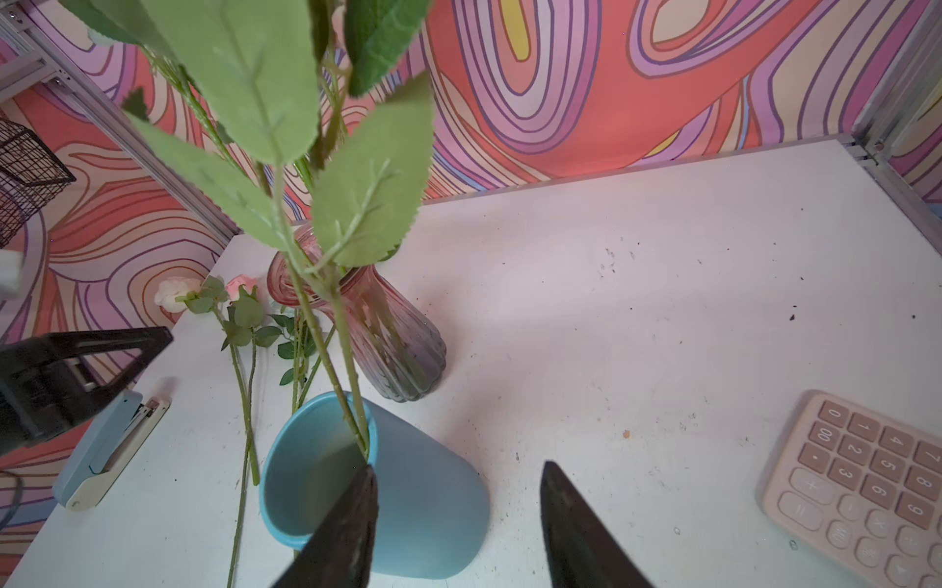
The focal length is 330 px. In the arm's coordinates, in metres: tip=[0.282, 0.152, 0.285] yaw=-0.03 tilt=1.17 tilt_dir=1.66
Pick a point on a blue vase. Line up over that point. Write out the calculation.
Blue vase: pixel (433, 493)
Spot straight below the gripper: (538, 553)
Gap right in the image ≈ -0.054 m
Gap up in the image ≈ 0.022 m
Image right, in the arm's axes = (cos(yaw), sin(yaw)) = (cos(-0.03), sin(-0.03)) = (1.000, -0.030)
Image up, in the arm's axes = (-sin(yaw), cos(yaw)) = (0.030, 1.000)
Move = gap right × image right + gap up × image up = -0.054 × (1.000, -0.030) + 0.022 × (0.030, 1.000) = (-0.053, 0.024) m
Goal = tip + move = (0.282, 0.152) + (-0.053, 0.024) = (0.229, 0.176) m
Distance to move = √((-0.053)² + 0.024²) = 0.058 m
Lined up before moving (within 0.02 m)? 0.058 ≥ 0.02, so no
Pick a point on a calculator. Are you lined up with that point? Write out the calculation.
Calculator: pixel (832, 499)
Spot straight below the gripper: (538, 553)
Gap right in the image ≈ 0.227 m
Gap up in the image ≈ 0.030 m
Image right, in the arm's axes = (cos(yaw), sin(yaw)) = (cos(-0.03), sin(-0.03)) = (1.000, -0.030)
Image up, in the arm's axes = (-sin(yaw), cos(yaw)) = (0.030, 1.000)
Move = gap right × image right + gap up × image up = 0.227 × (1.000, -0.030) + 0.030 × (0.030, 1.000) = (0.228, 0.023) m
Goal = tip + move = (0.282, 0.152) + (0.228, 0.023) = (0.510, 0.175) m
Distance to move = √(0.228² + 0.023²) = 0.229 m
Lined up (within 0.02 m)? 0.229 ≥ 0.02, so no
